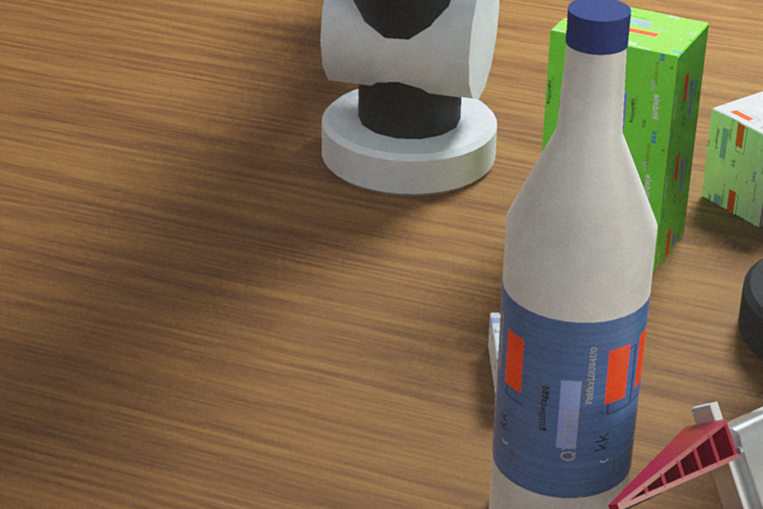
Depth reading at the bottle located at x=575, y=291? Tell me briefly.
Answer:
Depth: 85.0 cm.
Let me know the depth of the spot at pixel x=474, y=105. Tell me briefly.
Answer:
I'd say 134.1 cm.
I want to know how far the spot at pixel x=21, y=462 is from the camera. Tell me briefly.
Answer:
It's about 99.9 cm away.
In this photo, does the spot at pixel x=559, y=332 lie less than 53 cm from the point the shot was taken from? Write 1 for yes and 0 for no.
Answer:
0
What's the distance from my viewpoint to the spot at pixel x=608, y=452? Tell me briefly.
Answer:
Looks like 90.6 cm.
At what distance from the camera does the spot at pixel x=685, y=421 appear? Tell me briefly.
Answer:
104.5 cm or so.
I'd like the distance from the camera to the spot at pixel x=267, y=276. Tell me briefly.
Answer:
The camera is 118.3 cm from the spot at pixel x=267, y=276.
